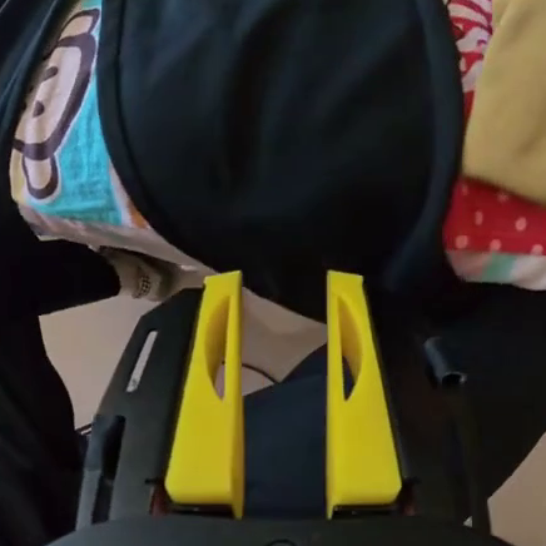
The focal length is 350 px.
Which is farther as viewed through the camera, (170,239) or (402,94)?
(170,239)

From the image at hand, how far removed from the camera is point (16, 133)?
0.31 m

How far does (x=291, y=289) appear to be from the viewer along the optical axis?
0.927ft

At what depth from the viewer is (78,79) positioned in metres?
0.28

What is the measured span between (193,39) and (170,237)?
0.538 feet

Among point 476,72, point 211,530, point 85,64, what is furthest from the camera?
point 85,64

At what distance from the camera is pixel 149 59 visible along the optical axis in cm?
25.2

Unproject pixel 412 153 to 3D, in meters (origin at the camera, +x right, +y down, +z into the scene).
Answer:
(0.085, -0.074, 0.199)

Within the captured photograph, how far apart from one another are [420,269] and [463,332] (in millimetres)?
64

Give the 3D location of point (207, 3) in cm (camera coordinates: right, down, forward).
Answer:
(-5.5, -22.0, 23.8)

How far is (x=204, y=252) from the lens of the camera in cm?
29.6

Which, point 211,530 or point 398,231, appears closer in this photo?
point 211,530

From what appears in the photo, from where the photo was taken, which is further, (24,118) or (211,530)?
(24,118)

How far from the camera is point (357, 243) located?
0.23 metres

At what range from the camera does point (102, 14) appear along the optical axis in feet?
0.92

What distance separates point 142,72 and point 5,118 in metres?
0.20

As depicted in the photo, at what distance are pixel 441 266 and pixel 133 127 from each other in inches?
9.88

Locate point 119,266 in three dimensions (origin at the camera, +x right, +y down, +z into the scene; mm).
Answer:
(-389, -20, 845)

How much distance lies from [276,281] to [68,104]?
26.1 centimetres

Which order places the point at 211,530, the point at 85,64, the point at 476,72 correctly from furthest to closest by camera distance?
the point at 85,64 > the point at 476,72 > the point at 211,530

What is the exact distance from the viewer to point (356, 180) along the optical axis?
21.4 cm

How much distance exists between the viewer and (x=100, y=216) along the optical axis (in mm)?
310

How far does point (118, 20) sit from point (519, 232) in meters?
0.39
